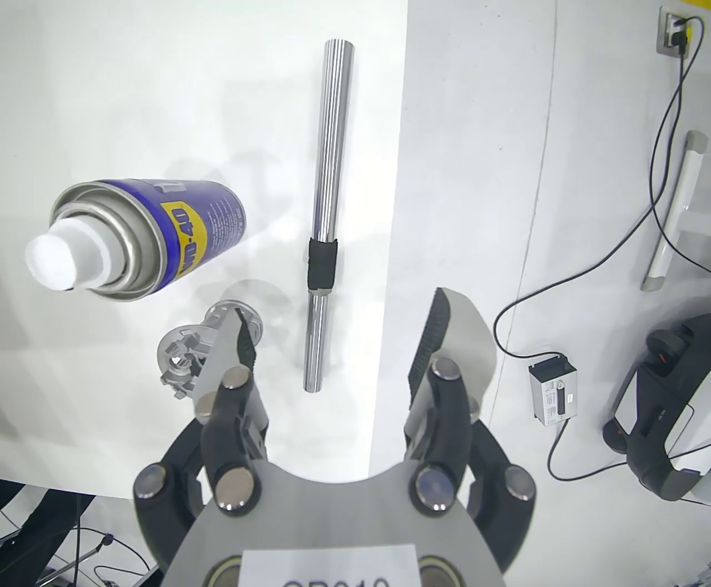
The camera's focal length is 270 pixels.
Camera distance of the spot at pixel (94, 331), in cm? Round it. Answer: It's roughly 21 cm from the lens.
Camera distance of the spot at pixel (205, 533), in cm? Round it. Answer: It's roughly 5 cm from the lens.
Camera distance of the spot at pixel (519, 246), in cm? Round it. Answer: It's roughly 77 cm from the lens.
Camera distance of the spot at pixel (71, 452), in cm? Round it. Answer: It's roughly 27 cm from the lens.
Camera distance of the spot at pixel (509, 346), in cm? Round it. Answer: It's roughly 88 cm from the lens.
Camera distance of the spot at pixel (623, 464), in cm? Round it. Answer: It's roughly 109 cm from the lens.
